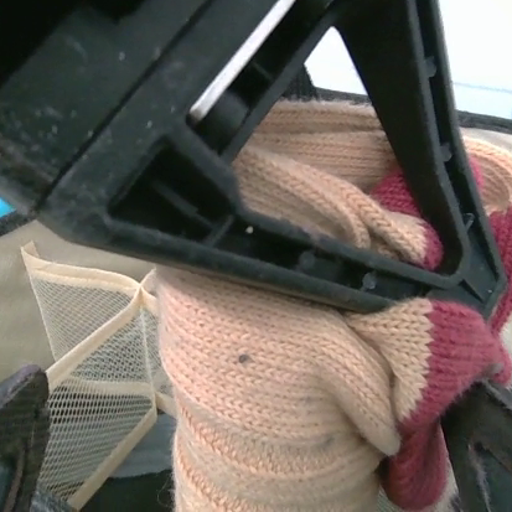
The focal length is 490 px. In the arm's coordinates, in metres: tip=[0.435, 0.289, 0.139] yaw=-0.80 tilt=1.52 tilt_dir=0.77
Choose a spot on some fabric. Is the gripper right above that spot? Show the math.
Fabric: at (298, 376)
Going straight down, the gripper lands at: (245, 392)
Error right in the image ≈ 0.007 m
Error up in the image ≈ -0.016 m, after correcting for the viewing angle (in raw pixels, the point is above the landing spot)
Image right, in the arm's axes = (cos(yaw), sin(yaw)) = (cos(-0.80), sin(-0.80)) = (0.697, -0.717)
Image up, in the arm's axes = (-sin(yaw), cos(yaw)) = (0.717, 0.697)
Move = error right × image right + error up × image up = 0.007 × (0.697, -0.717) + (-0.016) × (0.717, 0.697) = (-0.007, -0.016) m
Goal = tip + move = (0.435, 0.289) + (-0.007, -0.016) = (0.428, 0.273) m
Distance to move = √((-0.007)² + (-0.016)²) = 0.017 m
Lined up (within 0.02 m)? 0.017 < 0.02, so yes
